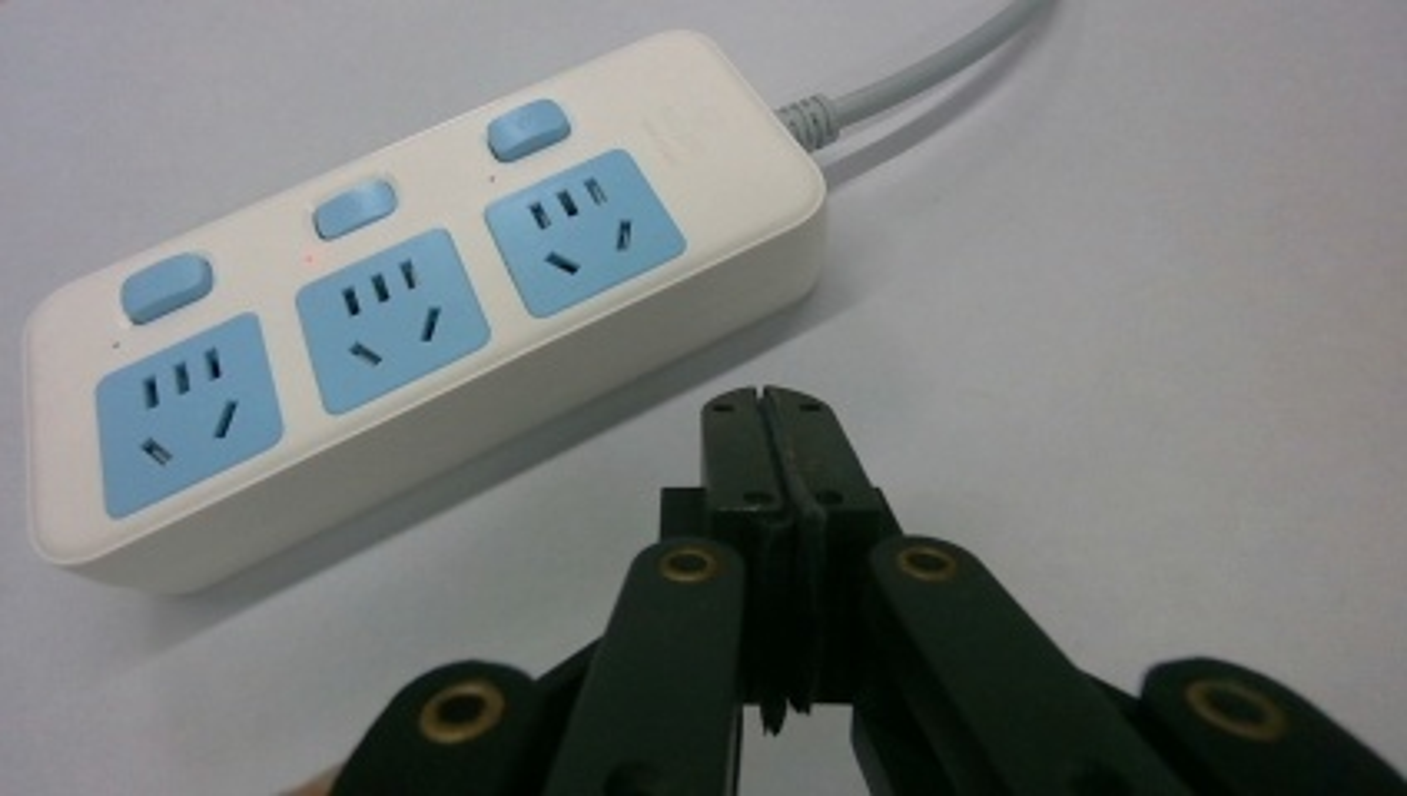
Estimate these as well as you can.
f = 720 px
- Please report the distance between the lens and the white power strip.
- Approx. 145 millimetres
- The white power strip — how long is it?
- Approx. 163 millimetres
